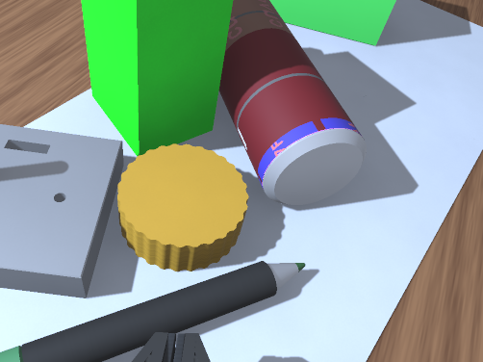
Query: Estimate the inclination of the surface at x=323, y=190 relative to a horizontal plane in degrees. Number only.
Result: 90
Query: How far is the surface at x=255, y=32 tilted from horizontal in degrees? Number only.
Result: 17
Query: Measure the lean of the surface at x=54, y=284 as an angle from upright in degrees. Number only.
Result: 0
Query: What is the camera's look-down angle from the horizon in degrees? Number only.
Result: 49
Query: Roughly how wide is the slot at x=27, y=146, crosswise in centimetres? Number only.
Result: 0.6
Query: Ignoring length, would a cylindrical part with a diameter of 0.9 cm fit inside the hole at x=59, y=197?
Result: no
